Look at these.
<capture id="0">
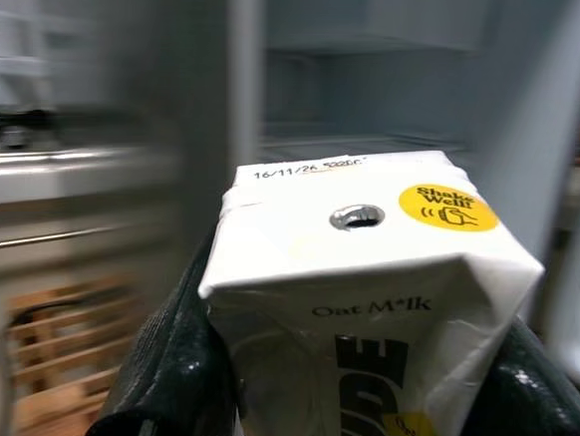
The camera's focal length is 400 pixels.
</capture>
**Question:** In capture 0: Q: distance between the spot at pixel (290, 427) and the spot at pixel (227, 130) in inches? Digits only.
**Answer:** 5.0

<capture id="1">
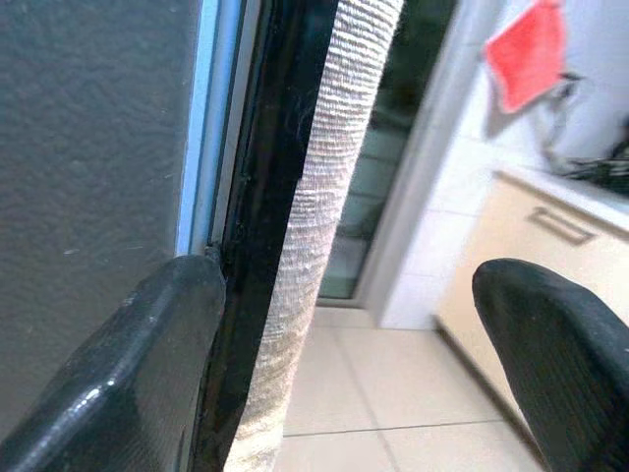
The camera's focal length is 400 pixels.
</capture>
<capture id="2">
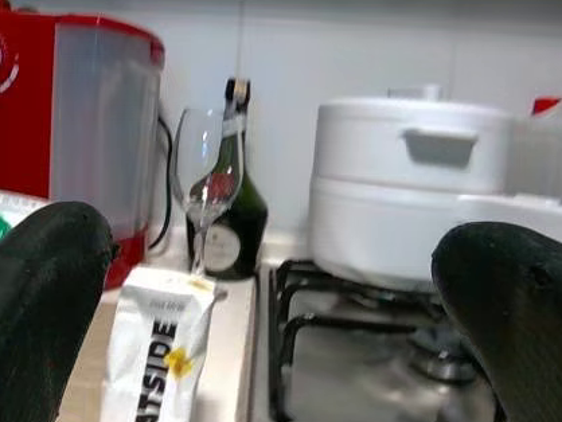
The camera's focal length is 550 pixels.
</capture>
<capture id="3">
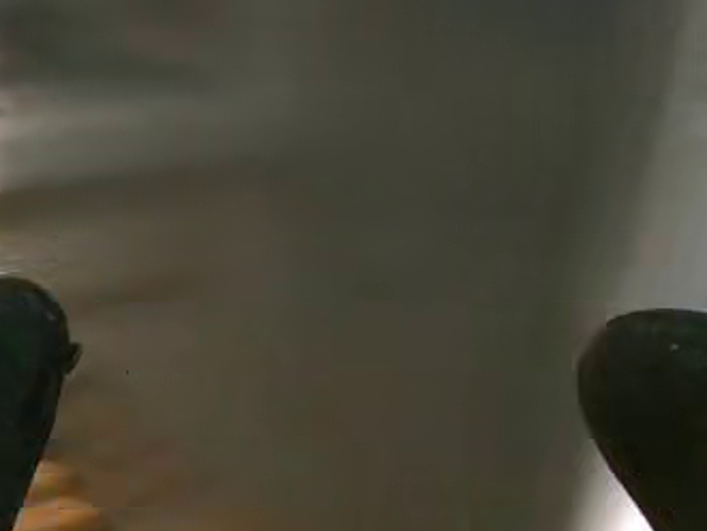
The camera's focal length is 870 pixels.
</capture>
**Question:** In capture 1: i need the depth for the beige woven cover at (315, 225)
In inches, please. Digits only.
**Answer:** 4.2

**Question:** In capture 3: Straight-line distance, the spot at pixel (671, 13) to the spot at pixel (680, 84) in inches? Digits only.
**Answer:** 0.5

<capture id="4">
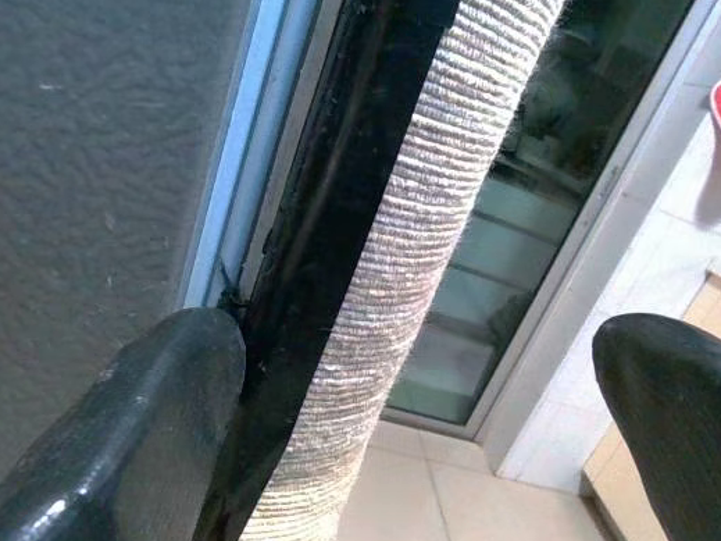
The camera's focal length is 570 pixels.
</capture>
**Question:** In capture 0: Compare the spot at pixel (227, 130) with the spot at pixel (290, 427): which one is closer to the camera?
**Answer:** spot at pixel (290, 427)

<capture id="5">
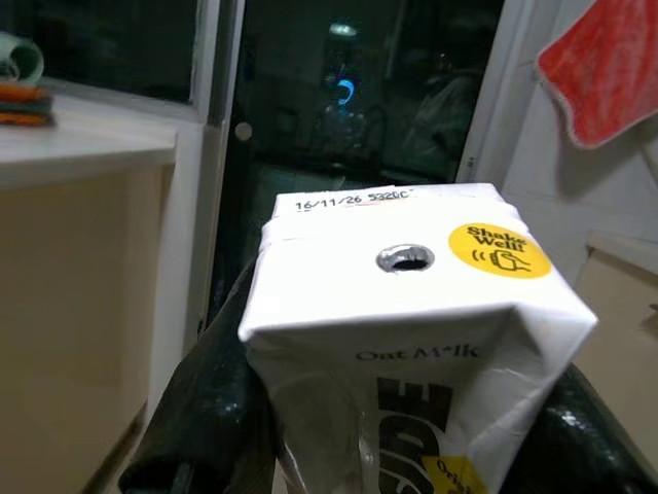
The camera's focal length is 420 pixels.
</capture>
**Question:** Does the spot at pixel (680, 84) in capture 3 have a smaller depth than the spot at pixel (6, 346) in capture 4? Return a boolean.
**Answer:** False

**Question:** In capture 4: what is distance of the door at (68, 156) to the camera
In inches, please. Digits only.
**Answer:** 3.6

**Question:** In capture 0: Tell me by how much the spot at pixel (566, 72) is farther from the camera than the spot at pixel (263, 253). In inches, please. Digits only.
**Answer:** 12.6

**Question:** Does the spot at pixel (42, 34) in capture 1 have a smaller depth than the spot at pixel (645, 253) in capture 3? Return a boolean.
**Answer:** True

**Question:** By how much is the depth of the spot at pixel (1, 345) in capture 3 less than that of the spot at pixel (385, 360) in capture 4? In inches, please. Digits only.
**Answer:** 1.2

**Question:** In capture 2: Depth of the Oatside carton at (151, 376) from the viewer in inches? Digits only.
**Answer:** 9.9

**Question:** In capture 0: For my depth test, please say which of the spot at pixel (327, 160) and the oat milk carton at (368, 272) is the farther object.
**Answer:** spot at pixel (327, 160)

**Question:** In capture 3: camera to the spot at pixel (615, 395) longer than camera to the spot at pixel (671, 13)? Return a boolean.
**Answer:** False

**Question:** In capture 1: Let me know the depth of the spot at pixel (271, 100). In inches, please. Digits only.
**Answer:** 3.2

